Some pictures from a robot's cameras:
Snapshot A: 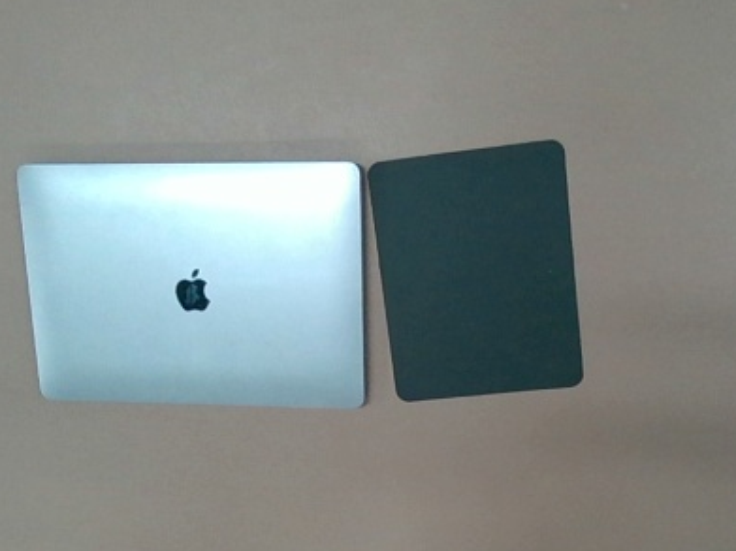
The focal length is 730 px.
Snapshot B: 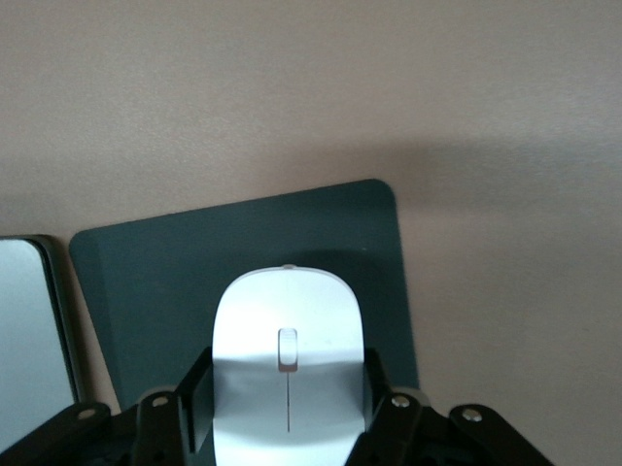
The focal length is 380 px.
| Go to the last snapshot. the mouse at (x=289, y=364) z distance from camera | 13.5 centimetres |
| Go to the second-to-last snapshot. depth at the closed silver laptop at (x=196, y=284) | 65.6 centimetres |
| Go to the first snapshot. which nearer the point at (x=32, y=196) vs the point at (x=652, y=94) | the point at (x=652, y=94) |
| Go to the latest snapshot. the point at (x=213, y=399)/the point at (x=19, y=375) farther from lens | the point at (x=19, y=375) |
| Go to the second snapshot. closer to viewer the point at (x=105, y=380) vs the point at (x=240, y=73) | the point at (x=240, y=73) |
